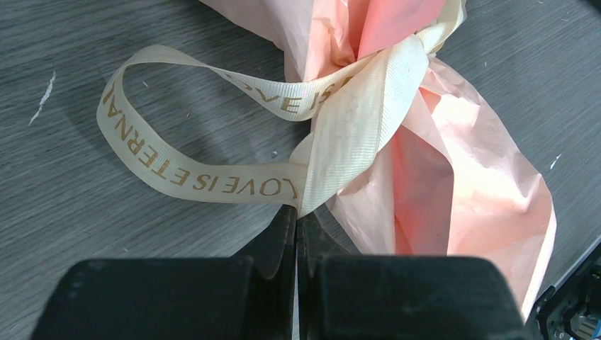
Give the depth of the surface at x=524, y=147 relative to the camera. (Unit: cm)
30.8 centimetres, roughly.
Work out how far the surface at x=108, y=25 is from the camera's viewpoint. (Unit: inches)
That's 5.6 inches.
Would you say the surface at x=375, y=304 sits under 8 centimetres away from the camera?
yes
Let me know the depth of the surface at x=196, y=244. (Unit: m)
It's roughly 0.175 metres from the lens.
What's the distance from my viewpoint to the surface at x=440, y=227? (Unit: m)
About 0.143 metres.
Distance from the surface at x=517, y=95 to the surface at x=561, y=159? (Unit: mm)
About 120 millimetres, straight-line.
